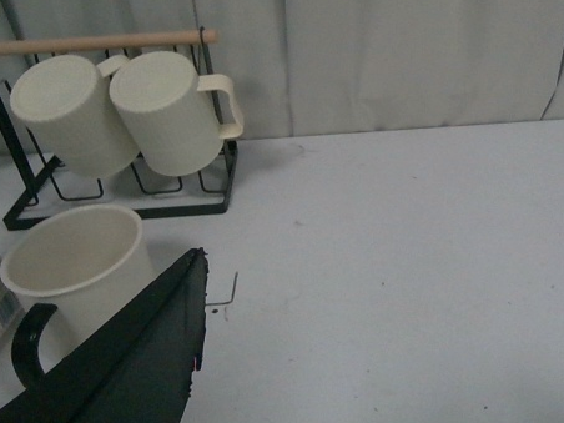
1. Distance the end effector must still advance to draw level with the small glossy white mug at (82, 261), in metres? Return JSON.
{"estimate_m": 0.223}
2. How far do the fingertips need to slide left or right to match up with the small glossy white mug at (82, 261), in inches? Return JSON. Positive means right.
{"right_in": -8.9}
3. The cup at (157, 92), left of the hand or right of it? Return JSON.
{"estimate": "left"}
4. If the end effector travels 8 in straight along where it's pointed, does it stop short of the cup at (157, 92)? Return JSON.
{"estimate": true}
